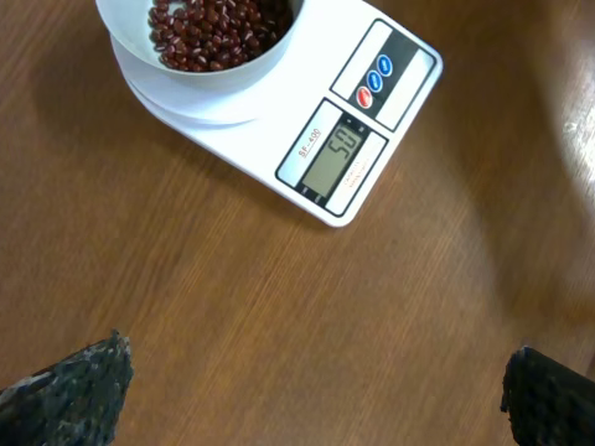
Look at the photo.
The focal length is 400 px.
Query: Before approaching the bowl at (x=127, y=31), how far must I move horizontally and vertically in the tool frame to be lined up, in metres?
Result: left by 0.117 and up by 0.070
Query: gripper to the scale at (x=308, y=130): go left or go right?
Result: left
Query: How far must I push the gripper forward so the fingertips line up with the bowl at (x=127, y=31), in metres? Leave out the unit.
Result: 0.191
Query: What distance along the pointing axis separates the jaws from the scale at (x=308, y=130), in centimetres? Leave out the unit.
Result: 21.0
